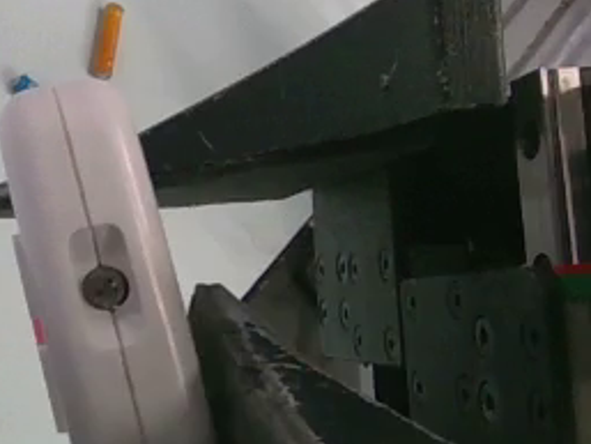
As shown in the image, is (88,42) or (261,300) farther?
(261,300)

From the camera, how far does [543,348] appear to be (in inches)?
5.90

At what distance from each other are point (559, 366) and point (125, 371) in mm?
65

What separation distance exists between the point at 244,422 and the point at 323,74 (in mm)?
79

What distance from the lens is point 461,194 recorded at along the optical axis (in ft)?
0.64

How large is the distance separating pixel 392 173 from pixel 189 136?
0.127 feet

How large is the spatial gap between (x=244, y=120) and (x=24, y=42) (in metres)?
0.35

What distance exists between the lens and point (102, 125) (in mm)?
117

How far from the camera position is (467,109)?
15.4cm

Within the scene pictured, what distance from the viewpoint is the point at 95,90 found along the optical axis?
119 millimetres

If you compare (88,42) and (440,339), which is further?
(88,42)

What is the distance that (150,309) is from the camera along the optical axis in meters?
0.12

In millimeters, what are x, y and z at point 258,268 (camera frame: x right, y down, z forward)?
(-23, 26, 574)

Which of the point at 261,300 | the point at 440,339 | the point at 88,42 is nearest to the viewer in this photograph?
the point at 440,339

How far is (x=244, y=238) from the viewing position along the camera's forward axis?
22.52 inches

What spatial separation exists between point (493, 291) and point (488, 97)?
0.03m

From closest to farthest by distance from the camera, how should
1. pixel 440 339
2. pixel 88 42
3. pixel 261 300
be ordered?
pixel 440 339 < pixel 88 42 < pixel 261 300

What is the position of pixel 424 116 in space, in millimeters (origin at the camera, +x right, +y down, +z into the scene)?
(18, -16, 153)

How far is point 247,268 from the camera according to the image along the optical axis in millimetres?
569

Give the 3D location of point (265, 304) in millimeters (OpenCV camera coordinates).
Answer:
(-19, 46, 570)

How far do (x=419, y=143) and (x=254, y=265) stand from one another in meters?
0.39

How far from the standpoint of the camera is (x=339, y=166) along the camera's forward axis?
0.620 ft
